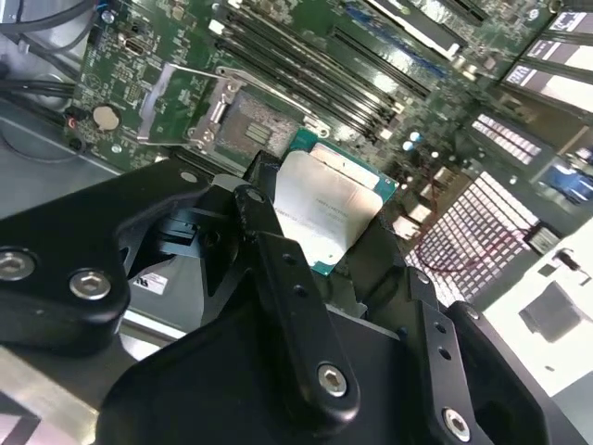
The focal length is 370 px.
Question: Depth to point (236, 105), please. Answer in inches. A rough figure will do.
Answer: 12 inches

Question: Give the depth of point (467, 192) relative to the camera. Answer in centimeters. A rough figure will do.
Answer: 29 centimeters

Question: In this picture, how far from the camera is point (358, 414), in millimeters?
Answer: 68 millimeters

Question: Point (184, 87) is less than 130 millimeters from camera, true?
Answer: No

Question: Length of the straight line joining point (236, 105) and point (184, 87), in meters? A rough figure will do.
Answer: 0.04 meters

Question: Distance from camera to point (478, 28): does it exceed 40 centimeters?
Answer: No

